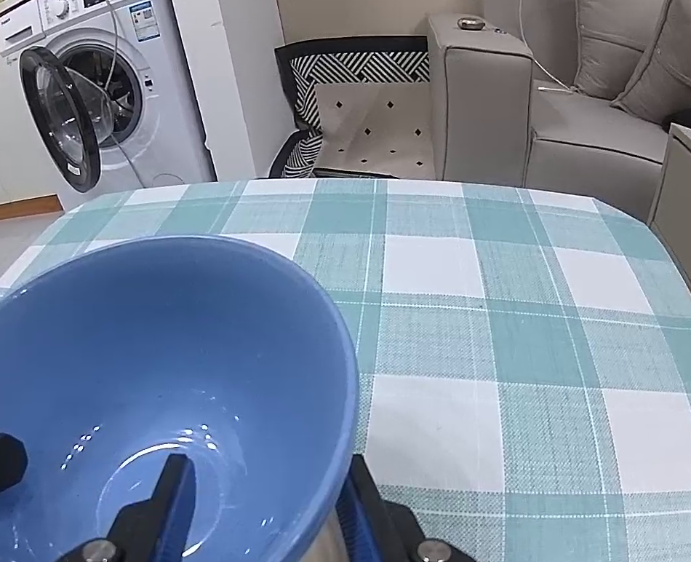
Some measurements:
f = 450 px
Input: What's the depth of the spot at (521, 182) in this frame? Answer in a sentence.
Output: I'd say 932 mm.
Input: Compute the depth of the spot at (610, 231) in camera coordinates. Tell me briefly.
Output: Looks like 388 mm.
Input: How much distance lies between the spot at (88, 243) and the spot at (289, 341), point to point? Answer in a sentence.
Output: I'd say 373 mm.
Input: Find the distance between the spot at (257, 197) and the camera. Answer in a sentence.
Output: Its depth is about 456 mm.
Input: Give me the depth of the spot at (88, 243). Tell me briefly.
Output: About 421 mm from the camera.
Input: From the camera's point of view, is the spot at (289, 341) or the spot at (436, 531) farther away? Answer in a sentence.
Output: My answer is the spot at (436, 531).
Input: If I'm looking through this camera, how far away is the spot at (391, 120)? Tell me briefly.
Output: 1661 mm, roughly.
